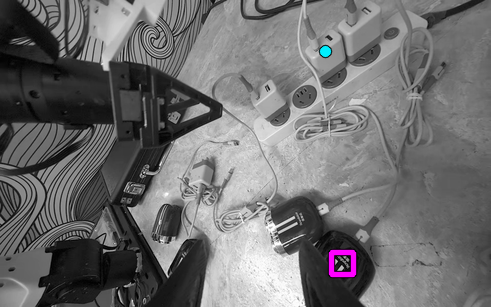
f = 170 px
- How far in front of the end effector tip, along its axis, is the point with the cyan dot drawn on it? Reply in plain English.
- Estimated 0.179 meters.
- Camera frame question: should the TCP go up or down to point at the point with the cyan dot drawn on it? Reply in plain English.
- Up, in the camera frame.
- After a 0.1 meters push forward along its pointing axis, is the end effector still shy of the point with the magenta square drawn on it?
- Nope
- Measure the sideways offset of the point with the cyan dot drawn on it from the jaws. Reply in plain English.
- Best guess: 0.091 meters to the right.
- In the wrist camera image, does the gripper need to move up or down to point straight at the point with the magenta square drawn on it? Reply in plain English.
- Nudge it down.
